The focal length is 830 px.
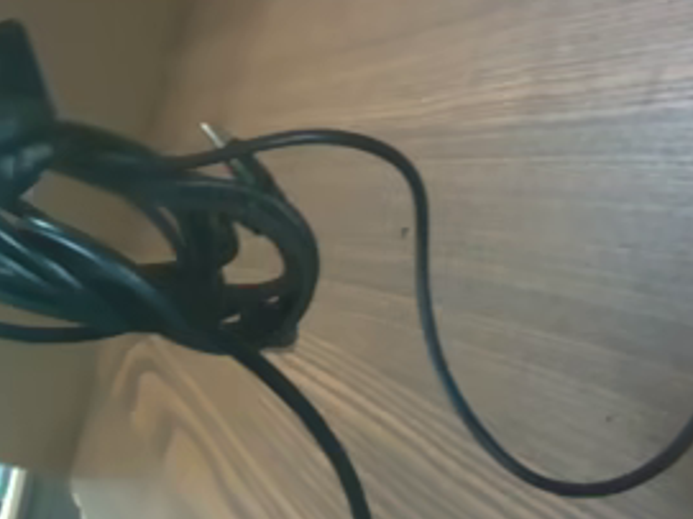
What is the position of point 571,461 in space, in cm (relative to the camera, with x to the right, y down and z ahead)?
(7.2, 6.7, 29.3)

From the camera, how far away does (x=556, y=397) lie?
0.305 m

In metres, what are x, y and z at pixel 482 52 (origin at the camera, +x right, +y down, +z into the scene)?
(0.057, -0.091, 0.391)

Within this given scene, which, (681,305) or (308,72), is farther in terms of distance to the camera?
(308,72)

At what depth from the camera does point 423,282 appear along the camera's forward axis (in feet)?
1.246

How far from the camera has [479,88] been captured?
1.268 feet

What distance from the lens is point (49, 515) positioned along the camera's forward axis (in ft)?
6.971

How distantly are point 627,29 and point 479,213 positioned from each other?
0.088 m

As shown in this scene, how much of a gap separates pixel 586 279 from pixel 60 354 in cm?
74.2

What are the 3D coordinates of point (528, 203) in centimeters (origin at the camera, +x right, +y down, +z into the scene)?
(6.7, -2.1, 34.2)

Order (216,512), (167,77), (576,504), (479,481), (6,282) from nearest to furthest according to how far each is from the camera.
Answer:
1. (6,282)
2. (576,504)
3. (479,481)
4. (216,512)
5. (167,77)

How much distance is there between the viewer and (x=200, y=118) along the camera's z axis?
76.5 centimetres

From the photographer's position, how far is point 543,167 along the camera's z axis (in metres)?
0.338

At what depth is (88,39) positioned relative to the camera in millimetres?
890

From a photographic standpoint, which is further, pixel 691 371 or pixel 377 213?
pixel 377 213

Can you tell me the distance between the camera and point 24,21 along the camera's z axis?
2.829 ft

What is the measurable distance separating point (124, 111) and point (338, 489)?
24.47 inches

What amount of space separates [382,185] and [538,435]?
0.570 feet

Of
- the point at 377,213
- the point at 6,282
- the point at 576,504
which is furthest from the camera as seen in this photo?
the point at 377,213

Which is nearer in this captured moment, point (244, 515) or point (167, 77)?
point (244, 515)

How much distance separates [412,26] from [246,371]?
0.235m

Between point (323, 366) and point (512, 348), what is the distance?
146 millimetres

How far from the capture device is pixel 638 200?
295 mm
